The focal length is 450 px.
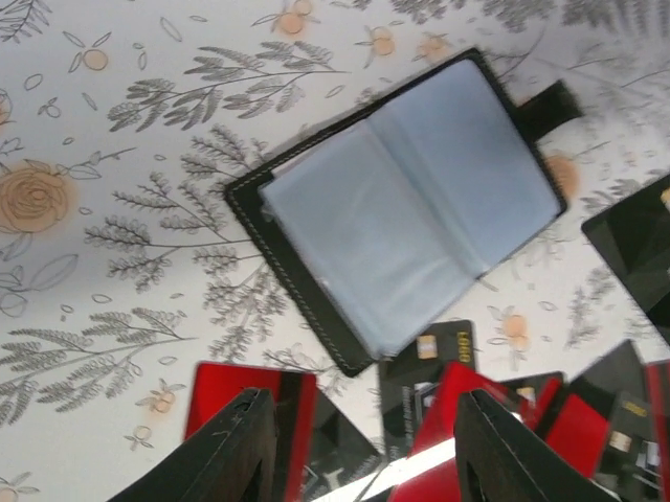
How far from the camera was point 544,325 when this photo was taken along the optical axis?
0.241 metres

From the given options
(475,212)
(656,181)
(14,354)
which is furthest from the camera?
(475,212)

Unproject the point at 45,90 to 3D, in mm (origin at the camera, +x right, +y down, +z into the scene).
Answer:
(-120, -67, 193)

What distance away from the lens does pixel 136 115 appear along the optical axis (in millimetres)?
201

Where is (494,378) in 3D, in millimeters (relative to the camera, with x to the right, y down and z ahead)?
(83, 66, 232)

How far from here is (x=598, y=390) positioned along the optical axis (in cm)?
24.6

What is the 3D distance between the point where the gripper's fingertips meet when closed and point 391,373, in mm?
127

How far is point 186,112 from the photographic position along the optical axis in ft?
0.675

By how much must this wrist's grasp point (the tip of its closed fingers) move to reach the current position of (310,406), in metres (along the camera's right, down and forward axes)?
(-0.018, 0.037, 0.112)

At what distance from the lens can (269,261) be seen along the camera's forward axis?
0.679 ft

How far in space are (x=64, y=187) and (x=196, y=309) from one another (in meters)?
0.073

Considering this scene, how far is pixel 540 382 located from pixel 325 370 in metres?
0.119

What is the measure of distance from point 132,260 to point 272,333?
0.221 ft

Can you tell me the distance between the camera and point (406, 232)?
0.693 feet

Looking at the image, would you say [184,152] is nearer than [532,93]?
Yes

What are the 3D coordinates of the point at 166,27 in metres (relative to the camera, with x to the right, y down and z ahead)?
(-0.075, -0.101, 0.206)

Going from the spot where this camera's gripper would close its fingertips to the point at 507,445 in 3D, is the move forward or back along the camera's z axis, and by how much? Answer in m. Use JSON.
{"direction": "back", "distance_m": 0.029}

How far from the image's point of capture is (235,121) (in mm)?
210

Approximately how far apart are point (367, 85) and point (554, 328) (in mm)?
165

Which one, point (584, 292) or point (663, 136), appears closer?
point (584, 292)

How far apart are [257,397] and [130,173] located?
14.7cm

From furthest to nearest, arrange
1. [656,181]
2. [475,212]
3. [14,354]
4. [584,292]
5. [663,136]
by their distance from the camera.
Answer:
[663,136]
[584,292]
[475,212]
[14,354]
[656,181]

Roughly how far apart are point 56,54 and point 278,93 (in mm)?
94

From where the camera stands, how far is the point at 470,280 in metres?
0.217

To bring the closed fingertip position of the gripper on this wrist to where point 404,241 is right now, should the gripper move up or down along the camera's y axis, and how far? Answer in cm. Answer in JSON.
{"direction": "up", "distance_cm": 3.9}

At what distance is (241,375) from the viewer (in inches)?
7.93

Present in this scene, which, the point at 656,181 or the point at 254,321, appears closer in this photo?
the point at 656,181
